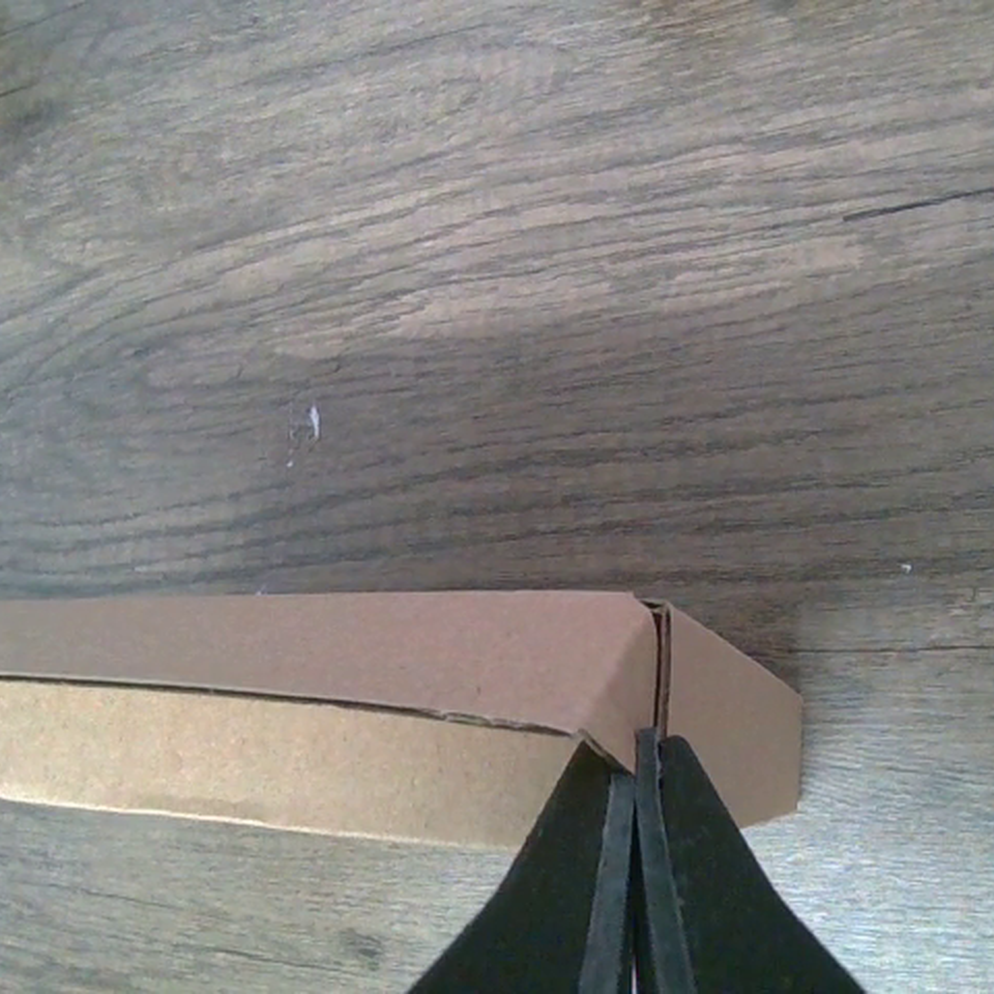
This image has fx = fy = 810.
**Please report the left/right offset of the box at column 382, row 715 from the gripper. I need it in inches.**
left 1.2 in

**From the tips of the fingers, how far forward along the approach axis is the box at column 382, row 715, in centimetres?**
about 0.7 cm

